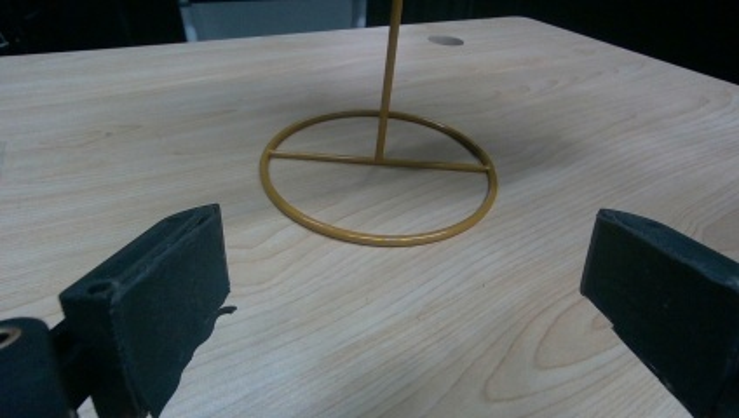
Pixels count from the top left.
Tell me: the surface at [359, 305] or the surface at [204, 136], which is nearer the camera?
the surface at [359, 305]

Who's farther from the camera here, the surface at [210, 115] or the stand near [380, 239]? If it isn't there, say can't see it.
the surface at [210, 115]

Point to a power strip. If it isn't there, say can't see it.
can't see it

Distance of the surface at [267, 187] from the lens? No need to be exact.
23 centimeters

